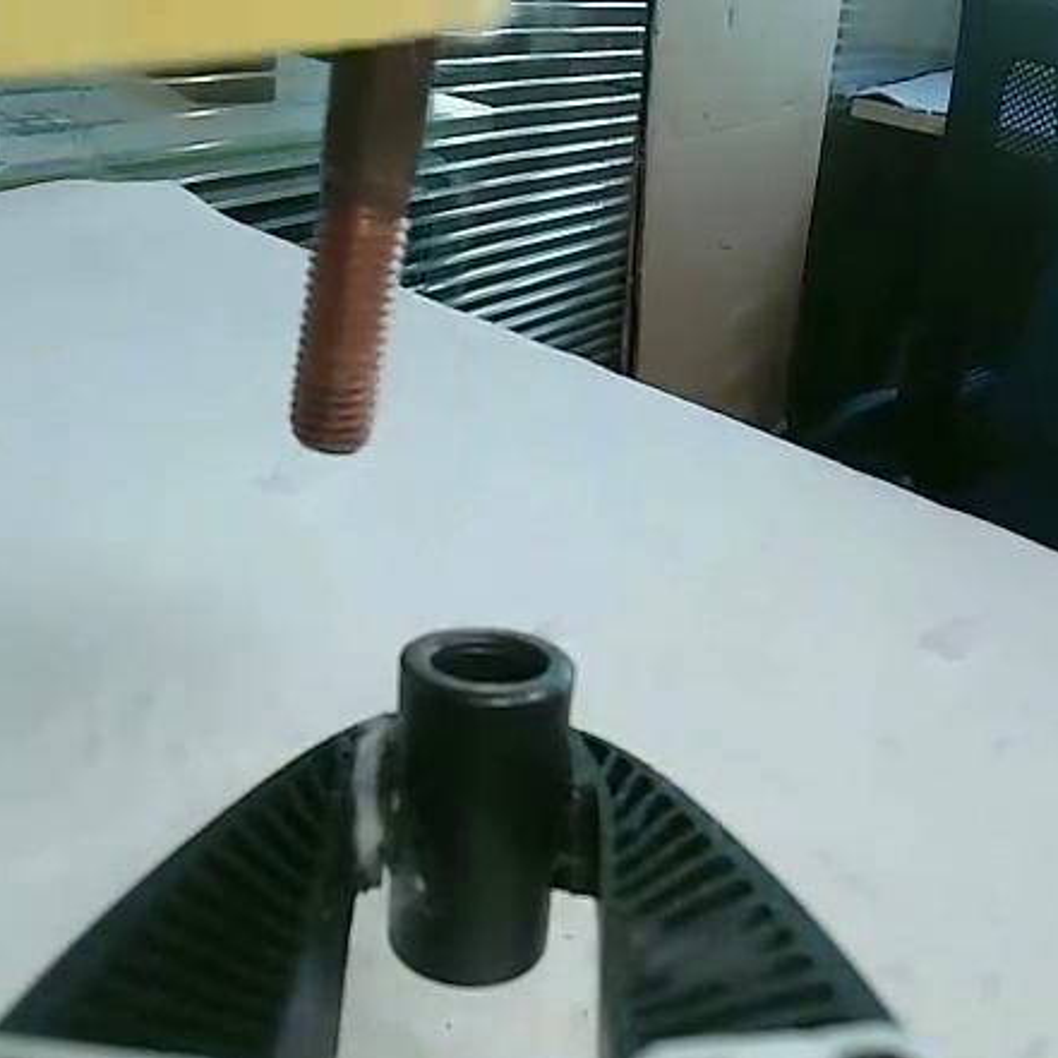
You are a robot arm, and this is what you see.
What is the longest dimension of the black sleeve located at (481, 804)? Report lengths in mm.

43

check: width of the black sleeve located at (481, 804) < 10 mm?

Nope.

